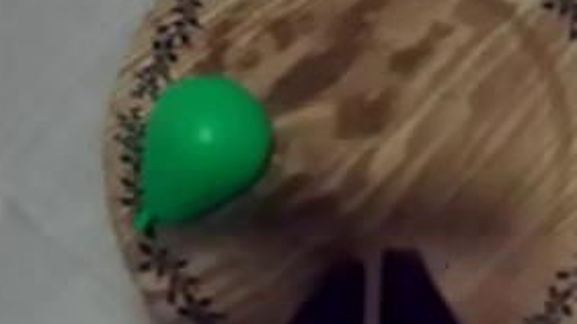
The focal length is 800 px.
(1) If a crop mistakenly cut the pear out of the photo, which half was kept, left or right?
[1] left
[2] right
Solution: [2]
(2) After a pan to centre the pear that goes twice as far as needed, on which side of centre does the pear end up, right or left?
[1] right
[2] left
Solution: [1]
